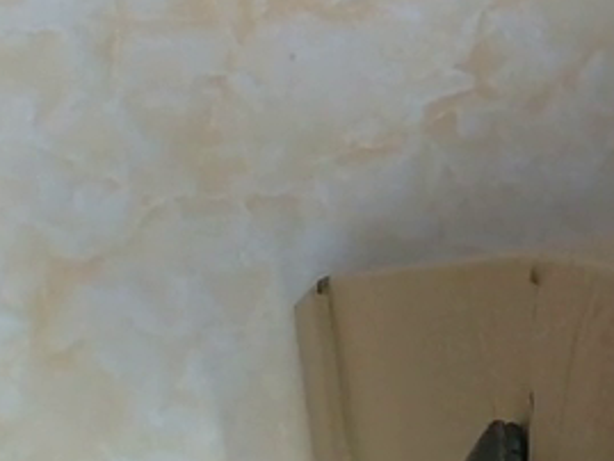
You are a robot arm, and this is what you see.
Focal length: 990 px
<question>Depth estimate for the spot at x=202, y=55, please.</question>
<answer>about 0.367 m</answer>
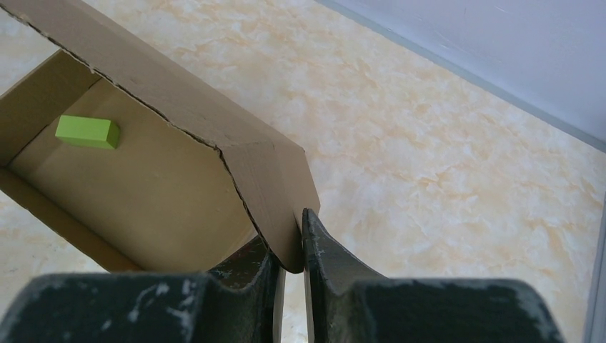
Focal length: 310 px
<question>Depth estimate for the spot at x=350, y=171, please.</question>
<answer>about 0.378 m</answer>
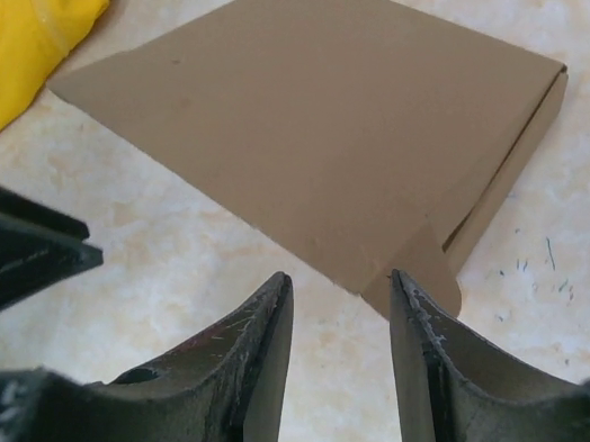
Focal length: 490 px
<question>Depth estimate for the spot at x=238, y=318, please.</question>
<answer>about 0.104 m</answer>
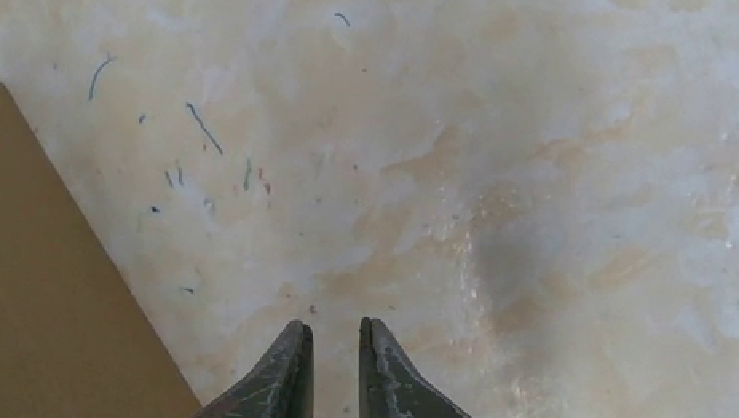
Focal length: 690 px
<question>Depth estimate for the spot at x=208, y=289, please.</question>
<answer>about 0.259 m</answer>
